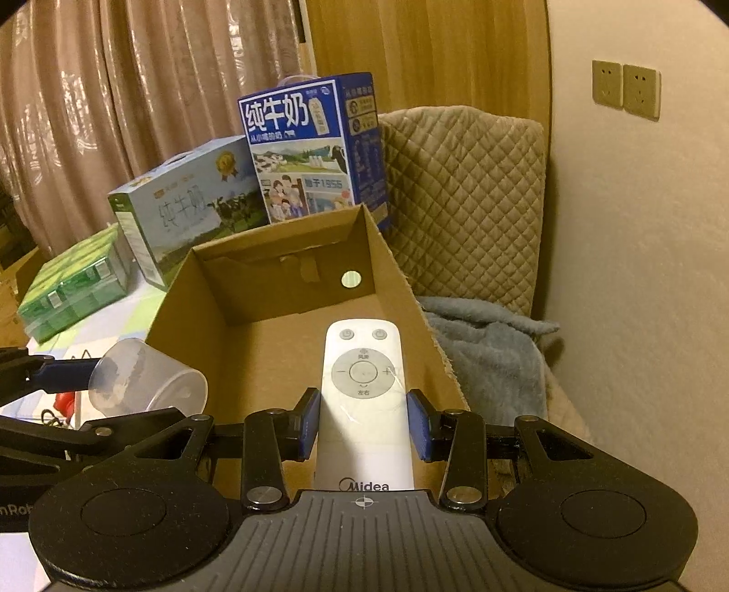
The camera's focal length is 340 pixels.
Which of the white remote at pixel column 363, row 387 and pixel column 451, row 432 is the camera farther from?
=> The white remote at pixel column 363, row 387 is deeper.
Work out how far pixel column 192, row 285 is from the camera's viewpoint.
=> 346 mm or so.
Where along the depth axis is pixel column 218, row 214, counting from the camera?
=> It's 569 mm away.
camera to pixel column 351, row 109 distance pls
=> Roughly 419 mm from the viewpoint.
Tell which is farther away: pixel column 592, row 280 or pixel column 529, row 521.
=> I think pixel column 592, row 280.
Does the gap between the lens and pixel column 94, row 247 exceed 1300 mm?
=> No.
